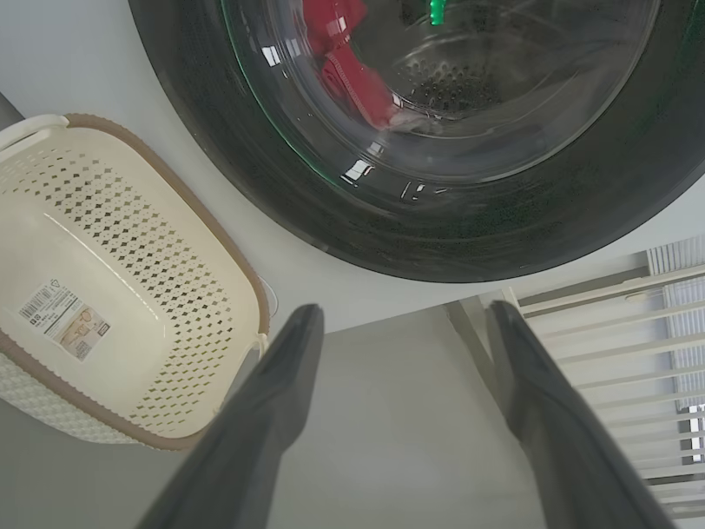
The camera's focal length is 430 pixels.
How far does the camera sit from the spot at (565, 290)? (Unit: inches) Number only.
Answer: 67.2
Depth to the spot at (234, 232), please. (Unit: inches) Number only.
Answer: 20.7
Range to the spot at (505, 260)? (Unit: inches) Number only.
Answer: 16.1
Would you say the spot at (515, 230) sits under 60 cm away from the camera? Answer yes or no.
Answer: yes
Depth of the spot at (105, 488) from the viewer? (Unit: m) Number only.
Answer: 0.460
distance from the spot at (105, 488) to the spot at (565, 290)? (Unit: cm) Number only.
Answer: 170.7
